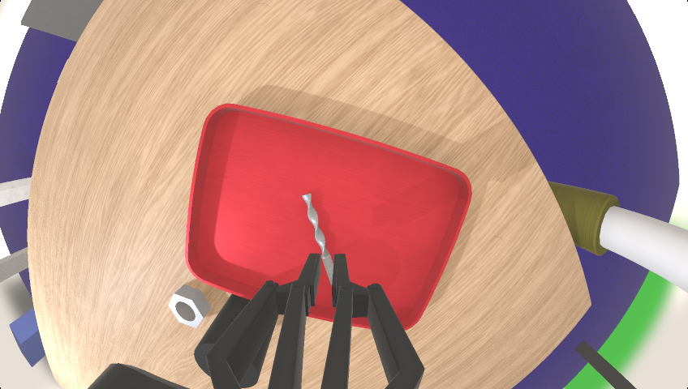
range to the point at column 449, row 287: 218 millimetres
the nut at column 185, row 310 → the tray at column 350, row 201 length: 213 millimetres
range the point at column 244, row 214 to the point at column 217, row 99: 102 millimetres
